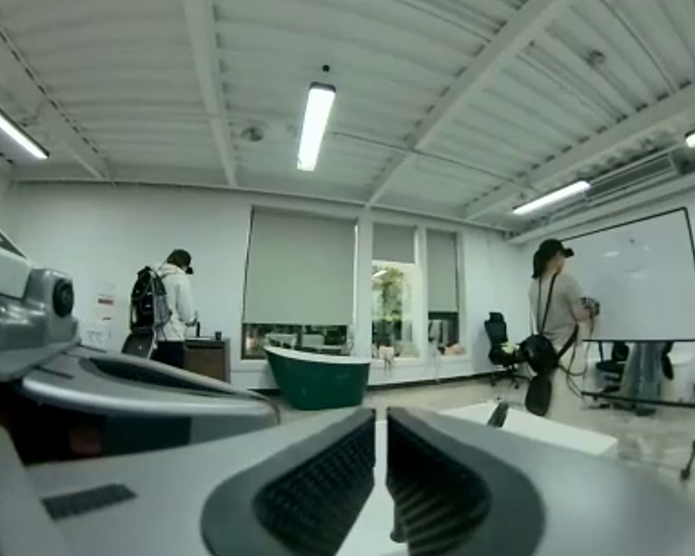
Prompt: Can you tell how far the green tub located at 320,369 is from the camera?
[A] 502 cm
[B] 877 cm
[C] 288 cm
[D] 1532 cm
Response: [C]

Prompt: In this picture, how far from the camera is point 158,204?
[A] 2523 cm
[B] 328 cm
[C] 647 cm
[D] 1278 cm
Response: [B]

Prompt: Find the depth of the white tub located at 550,431.
[A] 232 cm
[B] 146 cm
[C] 92 cm
Response: [C]

Prompt: Camera distance of point 460,342?
[A] 641 cm
[B] 422 cm
[C] 278 cm
[D] 973 cm
Response: [B]

Prompt: Where along the depth axis is point 525,389, counting from the camera?
[A] 323 cm
[B] 678 cm
Response: [A]

Prompt: Estimate the real-world distance between the white tub located at 550,431 and point 189,360.
[A] 594 cm
[B] 1125 cm
[C] 314 cm
Response: [C]

